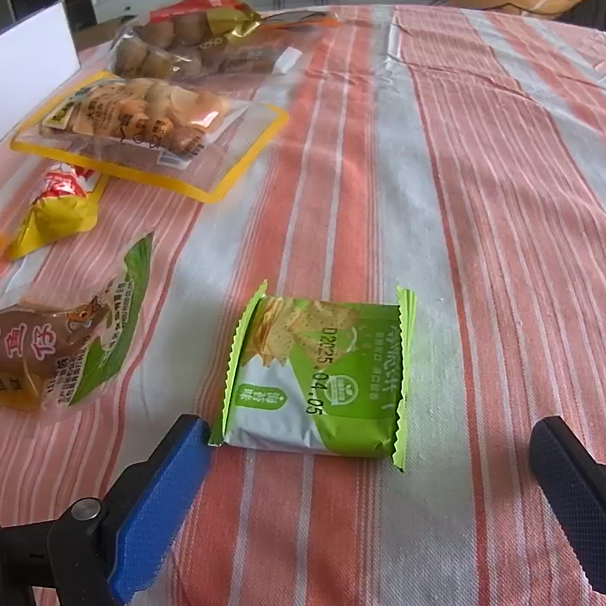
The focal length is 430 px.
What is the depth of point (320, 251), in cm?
16.1
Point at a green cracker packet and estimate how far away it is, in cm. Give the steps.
Location: (321, 378)
Endpoints: (229, 355), (408, 380)
Apparent size = √((408 − 229)² + (380 − 355)²) = 181 px
True size ≈ 5.0 cm
Distance from the camera = focal length × true size ÷ apparent size = 430 × 5.0 ÷ 181 = 11.9 cm
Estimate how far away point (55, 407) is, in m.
0.111
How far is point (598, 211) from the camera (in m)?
0.175
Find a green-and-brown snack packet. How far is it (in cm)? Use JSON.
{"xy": [52, 350], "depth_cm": 11.4}
